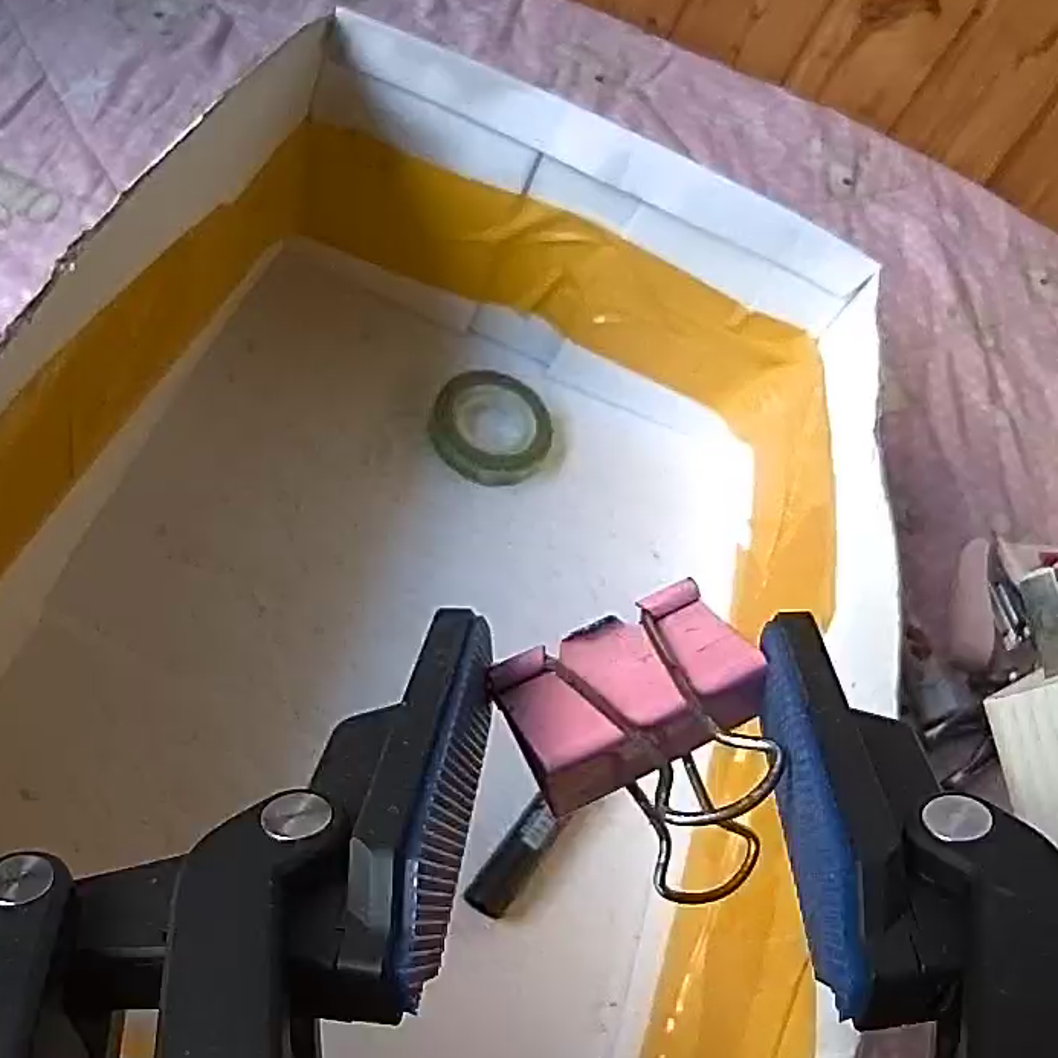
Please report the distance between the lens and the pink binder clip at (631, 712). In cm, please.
The depth is 11.3 centimetres.

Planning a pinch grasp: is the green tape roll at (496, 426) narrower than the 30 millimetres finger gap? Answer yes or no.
No.

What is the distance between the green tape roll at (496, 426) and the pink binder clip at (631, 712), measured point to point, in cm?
25.6 centimetres or so.

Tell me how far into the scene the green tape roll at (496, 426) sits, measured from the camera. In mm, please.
Roughly 363 millimetres from the viewpoint.

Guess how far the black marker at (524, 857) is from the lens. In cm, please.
25.9 centimetres.

